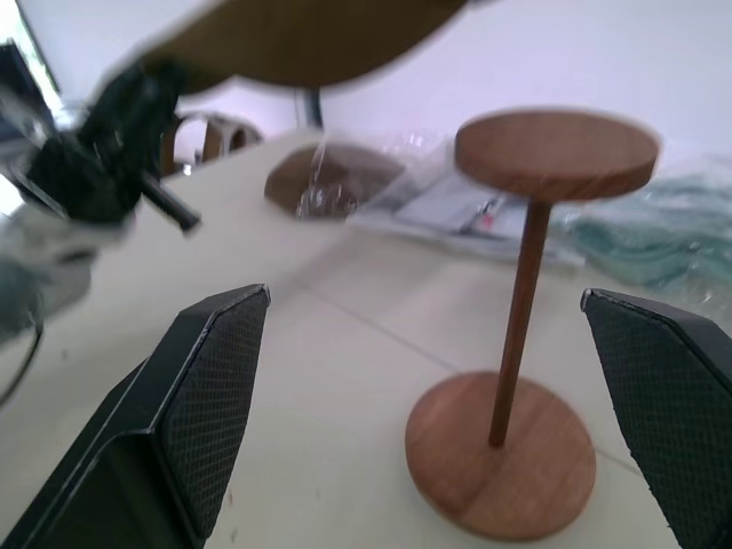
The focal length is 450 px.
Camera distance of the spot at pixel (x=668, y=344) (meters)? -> About 0.072m
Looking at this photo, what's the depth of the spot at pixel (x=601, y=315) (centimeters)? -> About 9.6cm
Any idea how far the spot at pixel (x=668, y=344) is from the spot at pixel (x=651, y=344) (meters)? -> About 0.005m
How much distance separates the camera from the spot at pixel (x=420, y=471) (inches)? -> About 13.1in
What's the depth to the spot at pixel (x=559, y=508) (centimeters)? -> About 30.1cm
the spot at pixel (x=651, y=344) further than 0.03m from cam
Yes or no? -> Yes
